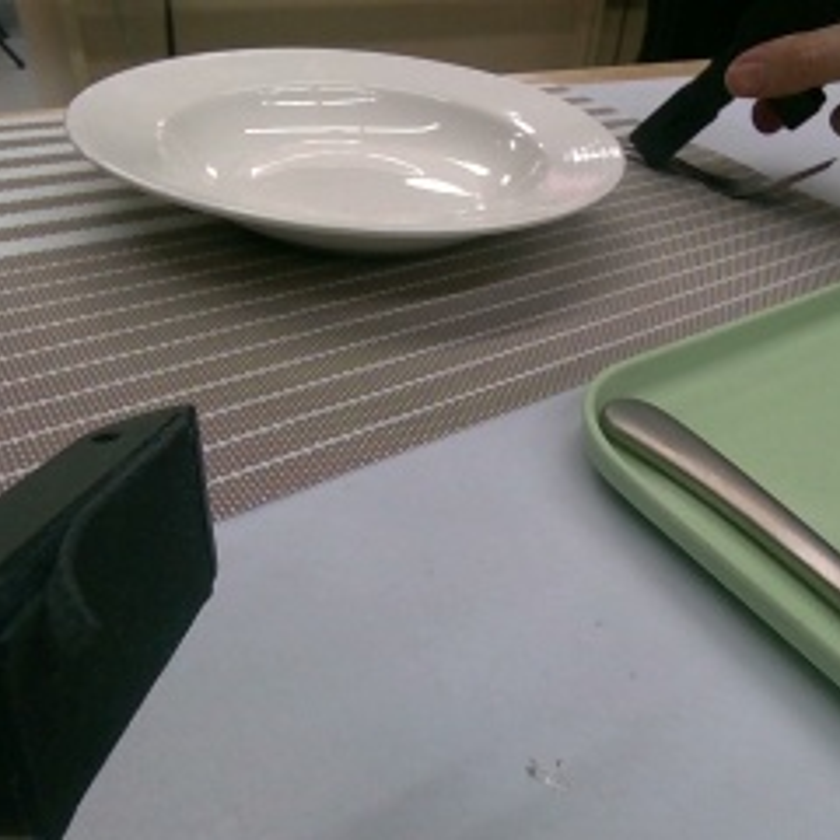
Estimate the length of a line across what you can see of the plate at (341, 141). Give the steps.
Actual size ~ 19.9 cm
Opposite edges: (78, 150), (621, 150)
Size in pixels = 621 - 78 = 543 px
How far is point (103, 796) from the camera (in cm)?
12.7
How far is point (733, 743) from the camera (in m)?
0.148
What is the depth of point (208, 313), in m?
0.243
